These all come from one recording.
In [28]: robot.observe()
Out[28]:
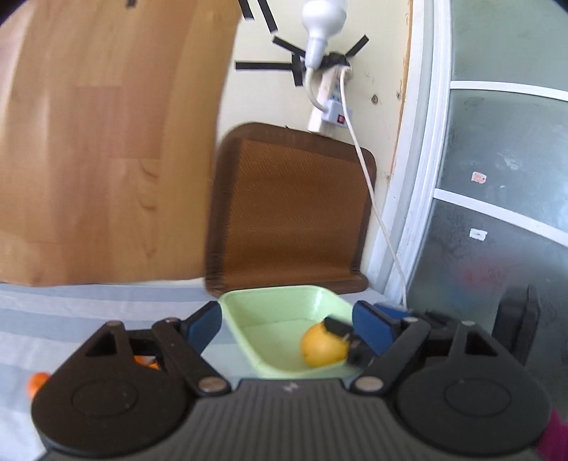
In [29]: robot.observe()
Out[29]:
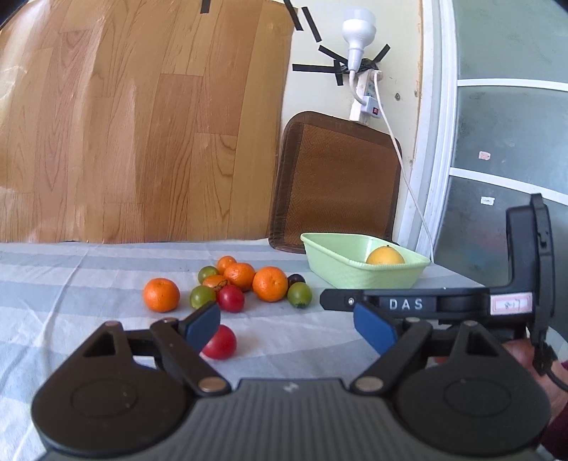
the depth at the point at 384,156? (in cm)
65.0 cm
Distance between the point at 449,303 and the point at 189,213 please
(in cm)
48.4 cm
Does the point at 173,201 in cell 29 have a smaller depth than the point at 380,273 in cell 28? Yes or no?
yes
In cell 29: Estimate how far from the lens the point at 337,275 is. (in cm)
35.6 cm
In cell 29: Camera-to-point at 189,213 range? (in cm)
50.6 cm
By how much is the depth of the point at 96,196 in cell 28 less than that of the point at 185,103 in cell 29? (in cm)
9.0 cm
